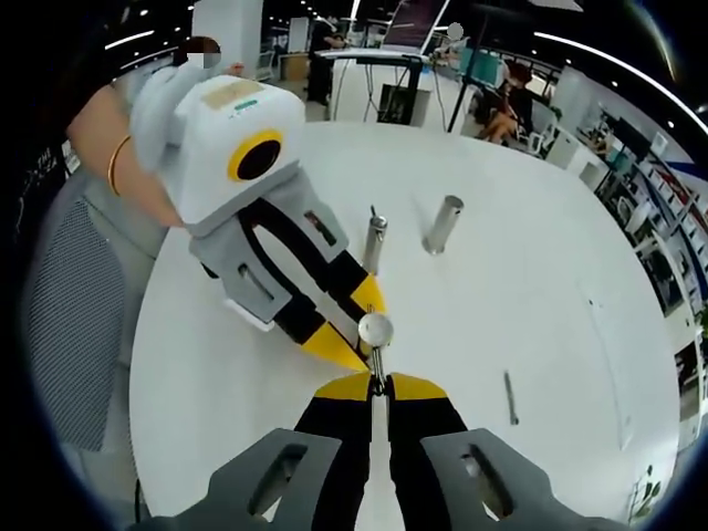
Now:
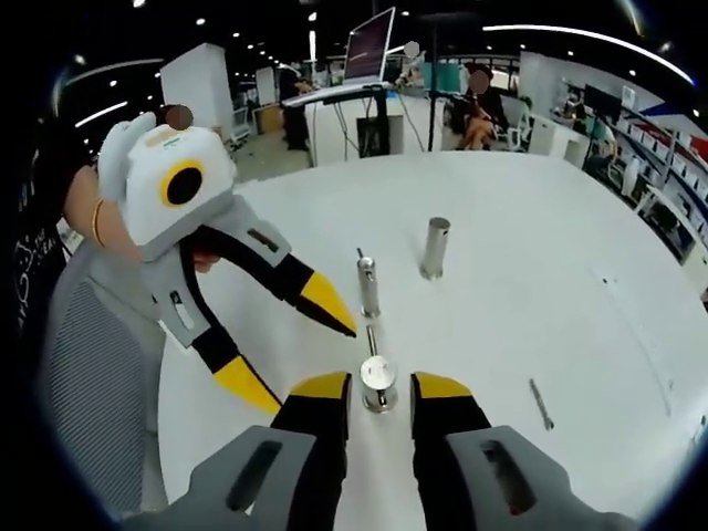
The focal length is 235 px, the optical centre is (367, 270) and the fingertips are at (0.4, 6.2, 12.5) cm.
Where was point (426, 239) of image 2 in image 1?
[437, 214]
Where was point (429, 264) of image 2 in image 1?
[433, 239]
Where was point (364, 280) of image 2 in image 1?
[373, 238]
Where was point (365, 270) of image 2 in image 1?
[376, 229]
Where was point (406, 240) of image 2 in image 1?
[413, 208]
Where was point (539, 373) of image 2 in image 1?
[514, 368]
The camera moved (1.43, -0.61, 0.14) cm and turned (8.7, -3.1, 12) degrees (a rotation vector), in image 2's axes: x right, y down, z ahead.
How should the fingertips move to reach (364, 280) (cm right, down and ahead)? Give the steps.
Match in image 1: (373, 238)
Lens distortion: small
With the camera's turn undone = (373, 238) rotated by (-8.7, 3.1, -12) degrees = (383, 272)
Parallax in x = 383 - 364 = 19 px
Pixels from centre = 383 - 367 = 16 px
Depth = (focal length × move right - pixels from centre × move ahead) / parallax = (235 × 1.43 - 16 × 0.14) / 19 = (336.05 - 2.24) / 19 = 333.81 / 19 = 17.6 cm
Right of the camera = (x - centre x) × depth / focal length = (364 - 367) × 17.6 / 235 = -0.2 cm
Down from the camera = (y - centre y) × depth / focal length = (280 - 270) × 17.6 / 235 = 0.7 cm
From the fingertips = (right, down, depth) - fingertips = (-0.2, 0.7, 17.6) - (0.4, 6.2, 12.5) = (-0.6, -5.5, 5.1) cm
Would closing now pinch that exact spot? no
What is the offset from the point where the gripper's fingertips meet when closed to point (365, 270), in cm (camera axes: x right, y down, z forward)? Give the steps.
Match in image 1: (376, 229)
Lens distortion: small
With the camera's turn undone = (376, 229) rotated by (-8.7, 3.1, -12) degrees = (384, 263)
Parallax in x = 384 - 365 = 19 px
Pixels from centre = 384 - 367 = 17 px
Depth = (focal length × move right - pixels from centre × move ahead) / parallax = (235 × 1.43 - 17 × 0.14) / 19 = (336.05 - 2.38) / 19 = 333.67 / 19 = 17.6 cm
Right of the camera = (x - centre x) × depth / focal length = (365 - 367) × 17.6 / 235 = -0.1 cm
Down from the camera = (y - centre y) × depth / focal length = (270 - 270) × 17.6 / 235 = 0.0 cm
From the fingertips = (right, down, depth) - fingertips = (-0.1, 0.0, 17.6) - (0.4, 6.2, 12.5) = (-0.5, -6.2, 5.1) cm
Would closing now pinch that exact spot? no
